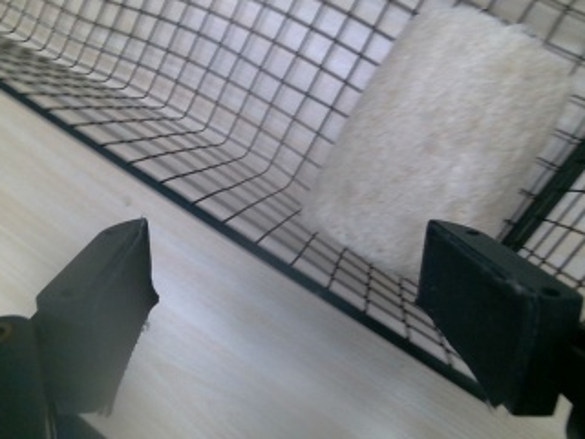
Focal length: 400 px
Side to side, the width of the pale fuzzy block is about six centimetres.
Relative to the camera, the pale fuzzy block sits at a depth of eleven centimetres.
